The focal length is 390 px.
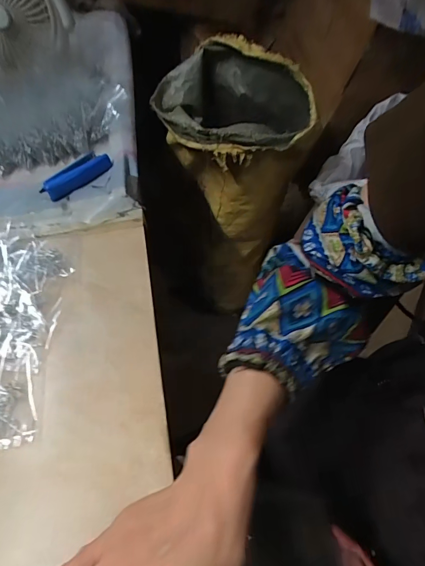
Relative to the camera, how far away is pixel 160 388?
340 mm

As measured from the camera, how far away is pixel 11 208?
52.4cm

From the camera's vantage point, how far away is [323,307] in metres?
0.309

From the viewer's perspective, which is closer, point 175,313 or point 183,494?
point 183,494

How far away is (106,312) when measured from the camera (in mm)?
399

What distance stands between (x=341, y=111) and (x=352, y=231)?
752mm

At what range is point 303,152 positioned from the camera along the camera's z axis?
0.886 m

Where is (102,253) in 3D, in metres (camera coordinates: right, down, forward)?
(-0.130, -0.035, 0.456)

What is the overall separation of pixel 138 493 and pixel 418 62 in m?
1.071

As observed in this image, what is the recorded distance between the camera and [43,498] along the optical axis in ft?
0.928

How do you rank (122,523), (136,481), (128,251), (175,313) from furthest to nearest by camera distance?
1. (175,313)
2. (128,251)
3. (136,481)
4. (122,523)

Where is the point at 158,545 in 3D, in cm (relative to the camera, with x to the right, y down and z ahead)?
(-3.1, 15.3, 22.5)

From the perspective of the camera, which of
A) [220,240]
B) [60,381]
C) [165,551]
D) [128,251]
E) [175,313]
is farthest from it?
[175,313]

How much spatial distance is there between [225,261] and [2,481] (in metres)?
0.776

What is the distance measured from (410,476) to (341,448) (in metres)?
0.082

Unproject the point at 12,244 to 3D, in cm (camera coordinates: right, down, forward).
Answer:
(-23.5, -4.6, 45.3)

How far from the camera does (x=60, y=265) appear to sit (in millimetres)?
434

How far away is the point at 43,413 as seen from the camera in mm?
323

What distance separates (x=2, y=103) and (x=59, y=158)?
120 mm

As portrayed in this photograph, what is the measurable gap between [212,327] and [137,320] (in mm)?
899

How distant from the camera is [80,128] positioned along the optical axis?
1.937ft

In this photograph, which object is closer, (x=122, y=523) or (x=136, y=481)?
(x=122, y=523)
